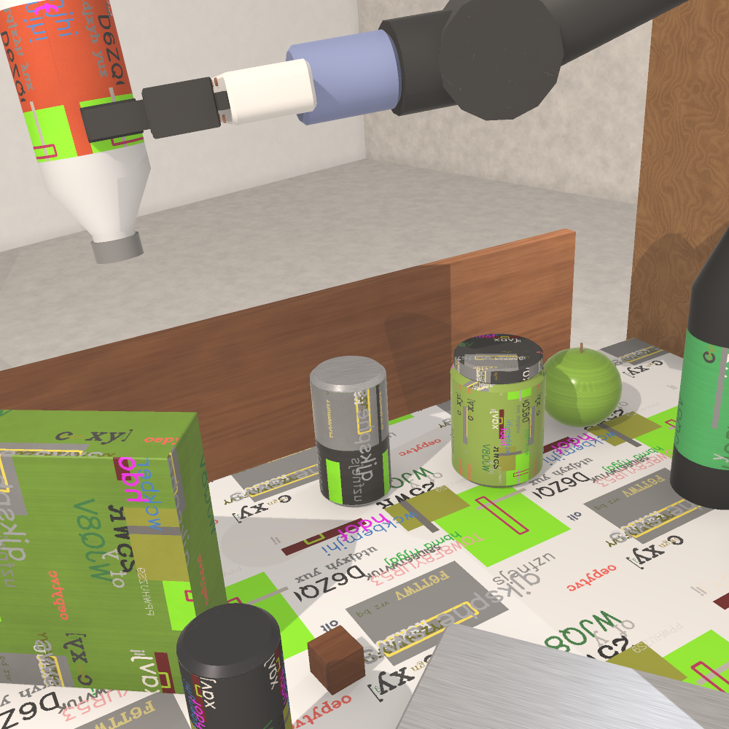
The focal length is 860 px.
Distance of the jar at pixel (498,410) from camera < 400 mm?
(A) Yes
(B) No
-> (B) No
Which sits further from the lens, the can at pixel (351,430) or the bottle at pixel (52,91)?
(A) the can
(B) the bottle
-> (A) the can
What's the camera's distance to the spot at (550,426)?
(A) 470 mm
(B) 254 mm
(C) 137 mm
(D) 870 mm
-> (D) 870 mm
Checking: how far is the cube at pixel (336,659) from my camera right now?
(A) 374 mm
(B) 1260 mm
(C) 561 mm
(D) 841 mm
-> (C) 561 mm
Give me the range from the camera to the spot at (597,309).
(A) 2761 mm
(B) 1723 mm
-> (A) 2761 mm
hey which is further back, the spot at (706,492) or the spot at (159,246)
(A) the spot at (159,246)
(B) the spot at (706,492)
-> (A) the spot at (159,246)
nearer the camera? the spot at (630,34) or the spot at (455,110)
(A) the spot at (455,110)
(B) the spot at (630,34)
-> (B) the spot at (630,34)
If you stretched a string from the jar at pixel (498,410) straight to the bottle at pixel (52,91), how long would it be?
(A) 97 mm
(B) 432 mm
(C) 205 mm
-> (B) 432 mm
